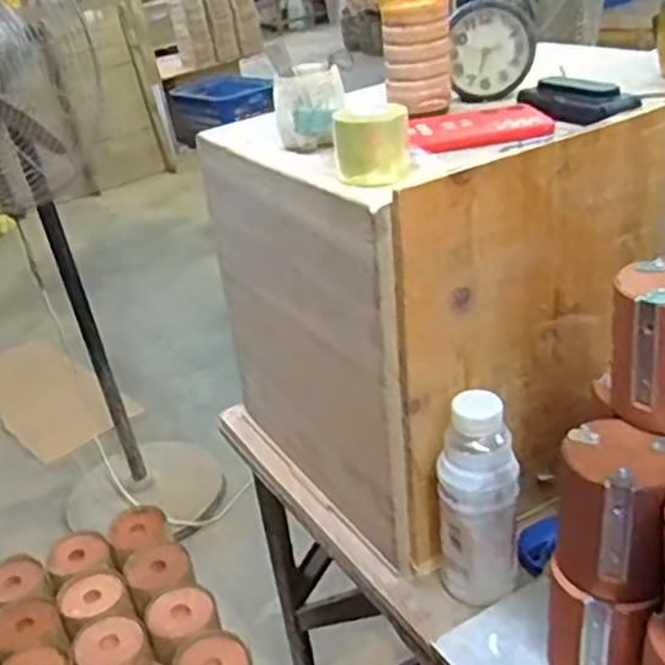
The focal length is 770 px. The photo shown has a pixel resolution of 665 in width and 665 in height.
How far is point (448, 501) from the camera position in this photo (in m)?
0.65

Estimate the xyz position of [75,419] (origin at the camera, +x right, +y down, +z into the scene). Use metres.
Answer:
(-0.777, 0.262, 2.271)

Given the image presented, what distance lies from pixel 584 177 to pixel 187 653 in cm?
63.5

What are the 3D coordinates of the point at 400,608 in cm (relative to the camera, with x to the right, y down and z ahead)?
(6.0, 24.9, 69.8)

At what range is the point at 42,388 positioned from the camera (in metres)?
2.44

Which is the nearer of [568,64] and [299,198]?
[299,198]

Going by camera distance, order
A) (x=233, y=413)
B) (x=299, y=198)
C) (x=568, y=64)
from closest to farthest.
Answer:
(x=299, y=198), (x=568, y=64), (x=233, y=413)

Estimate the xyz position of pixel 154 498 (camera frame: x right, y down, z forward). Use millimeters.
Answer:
(-452, 418, 1913)

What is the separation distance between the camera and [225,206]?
0.80 metres

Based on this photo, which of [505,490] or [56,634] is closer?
[505,490]

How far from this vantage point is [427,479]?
2.236ft

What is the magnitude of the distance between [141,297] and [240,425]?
2021mm

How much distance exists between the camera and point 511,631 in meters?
0.66

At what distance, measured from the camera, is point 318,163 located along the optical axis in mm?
663

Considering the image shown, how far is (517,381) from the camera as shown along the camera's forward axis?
69.3cm

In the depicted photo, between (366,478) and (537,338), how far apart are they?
203 mm

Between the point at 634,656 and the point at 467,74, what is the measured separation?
0.54 m

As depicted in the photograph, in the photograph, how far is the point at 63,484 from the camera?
6.830 feet

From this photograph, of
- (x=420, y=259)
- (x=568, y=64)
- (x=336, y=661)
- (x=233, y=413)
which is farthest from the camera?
(x=336, y=661)

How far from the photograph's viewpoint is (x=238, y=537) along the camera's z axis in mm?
1769

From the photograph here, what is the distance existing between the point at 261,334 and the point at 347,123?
0.988 feet

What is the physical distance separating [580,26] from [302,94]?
104.7cm

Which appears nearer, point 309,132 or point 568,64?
point 309,132
